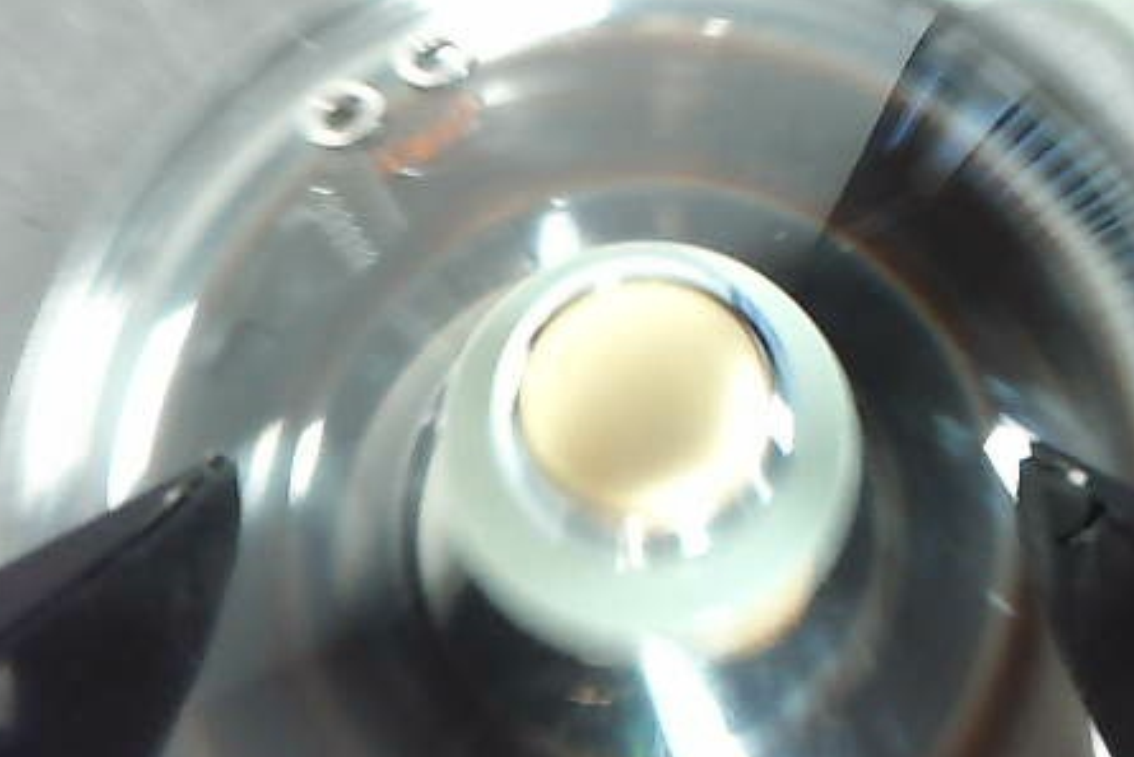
1. If someone at the camera is told to take the leftmost of the two, which do they pick, the lid or the knob?
[A] the knob [B] the lid
B
2. If a vertical crop line were drawn between the knob and the lid, which side, left or right, should you keep to retain the lid?
[A] left [B] right
A
